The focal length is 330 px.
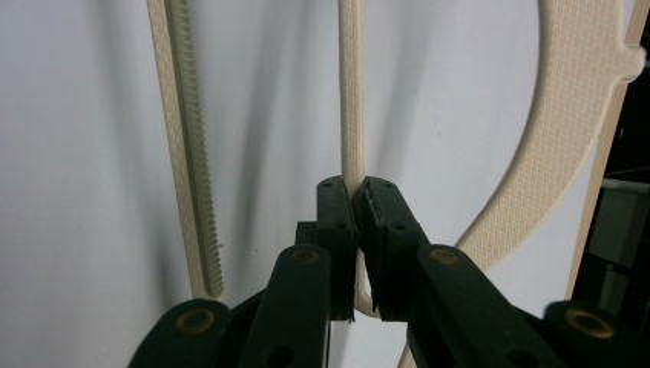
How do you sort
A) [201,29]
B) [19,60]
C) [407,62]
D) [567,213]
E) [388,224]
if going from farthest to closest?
1. [567,213]
2. [407,62]
3. [201,29]
4. [19,60]
5. [388,224]

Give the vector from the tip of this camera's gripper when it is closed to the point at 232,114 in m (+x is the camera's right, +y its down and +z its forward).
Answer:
(-0.049, -0.036, 0.031)

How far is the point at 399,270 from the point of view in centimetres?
7.4

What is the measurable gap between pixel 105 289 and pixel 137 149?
0.057 m

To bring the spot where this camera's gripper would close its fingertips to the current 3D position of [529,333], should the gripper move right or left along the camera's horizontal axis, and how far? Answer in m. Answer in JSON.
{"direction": "right", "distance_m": 0.021}

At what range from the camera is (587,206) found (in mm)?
345

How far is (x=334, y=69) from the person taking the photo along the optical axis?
0.166 meters

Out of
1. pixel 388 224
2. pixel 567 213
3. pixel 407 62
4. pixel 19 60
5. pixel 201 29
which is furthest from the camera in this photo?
pixel 567 213

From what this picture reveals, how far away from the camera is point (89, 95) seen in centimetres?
11.8

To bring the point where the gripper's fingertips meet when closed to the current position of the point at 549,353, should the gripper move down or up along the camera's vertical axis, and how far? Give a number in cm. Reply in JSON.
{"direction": "down", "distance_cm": 1.7}

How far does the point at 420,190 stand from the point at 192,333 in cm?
18.0

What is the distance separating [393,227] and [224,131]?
96 millimetres

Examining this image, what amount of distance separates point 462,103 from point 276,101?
130 millimetres

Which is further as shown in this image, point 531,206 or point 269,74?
point 269,74

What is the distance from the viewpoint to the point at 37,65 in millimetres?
109

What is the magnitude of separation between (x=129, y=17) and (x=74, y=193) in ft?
0.220

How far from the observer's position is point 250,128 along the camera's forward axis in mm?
149

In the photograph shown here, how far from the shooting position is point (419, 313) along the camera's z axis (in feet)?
0.220

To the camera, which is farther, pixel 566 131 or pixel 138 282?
pixel 138 282

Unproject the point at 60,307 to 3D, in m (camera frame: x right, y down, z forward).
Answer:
(-0.099, 0.046, 0.124)

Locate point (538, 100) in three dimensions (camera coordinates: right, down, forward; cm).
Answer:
(5.0, -1.9, 7.7)

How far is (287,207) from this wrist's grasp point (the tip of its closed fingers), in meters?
0.059

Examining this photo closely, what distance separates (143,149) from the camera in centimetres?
12.9

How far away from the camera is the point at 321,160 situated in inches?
6.68

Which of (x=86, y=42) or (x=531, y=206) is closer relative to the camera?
(x=531, y=206)

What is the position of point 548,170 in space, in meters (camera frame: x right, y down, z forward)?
(0.052, -0.003, 0.078)

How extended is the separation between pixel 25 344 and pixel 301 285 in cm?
12.7
